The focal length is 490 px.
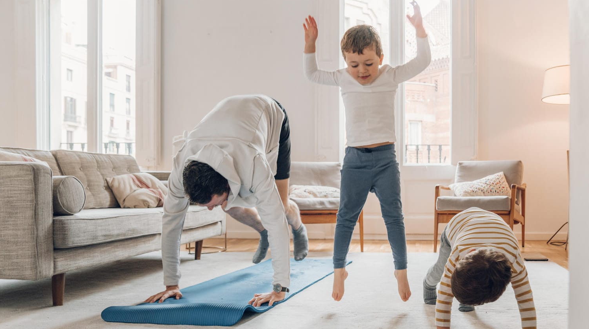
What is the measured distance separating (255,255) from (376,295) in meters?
0.89

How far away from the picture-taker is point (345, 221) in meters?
1.96

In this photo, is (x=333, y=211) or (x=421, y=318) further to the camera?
(x=333, y=211)

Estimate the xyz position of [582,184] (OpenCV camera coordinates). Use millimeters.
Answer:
(384, 27, 634)

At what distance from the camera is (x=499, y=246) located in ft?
4.77

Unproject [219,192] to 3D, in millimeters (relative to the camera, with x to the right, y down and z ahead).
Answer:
(-259, 96, 1696)

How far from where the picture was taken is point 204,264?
3.36 meters

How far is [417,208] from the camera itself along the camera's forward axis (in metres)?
4.99

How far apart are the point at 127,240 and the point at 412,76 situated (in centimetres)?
169

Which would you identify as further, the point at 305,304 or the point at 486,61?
the point at 486,61

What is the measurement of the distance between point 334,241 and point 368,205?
3.20m

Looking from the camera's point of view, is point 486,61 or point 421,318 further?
point 486,61

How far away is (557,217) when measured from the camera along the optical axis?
15.7 feet

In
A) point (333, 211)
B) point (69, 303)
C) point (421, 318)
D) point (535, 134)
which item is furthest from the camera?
point (535, 134)

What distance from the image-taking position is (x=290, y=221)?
8.58ft

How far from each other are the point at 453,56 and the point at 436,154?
1023mm

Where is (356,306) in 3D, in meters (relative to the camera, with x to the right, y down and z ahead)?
(0.27, 0.61, 2.08)

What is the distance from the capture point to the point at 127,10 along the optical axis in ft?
18.6

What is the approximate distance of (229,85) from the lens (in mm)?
5339

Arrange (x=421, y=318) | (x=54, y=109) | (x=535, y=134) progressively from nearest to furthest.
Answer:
(x=421, y=318)
(x=535, y=134)
(x=54, y=109)

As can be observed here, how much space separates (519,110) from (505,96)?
20 cm

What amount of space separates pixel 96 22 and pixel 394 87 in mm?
4652

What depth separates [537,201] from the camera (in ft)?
15.8
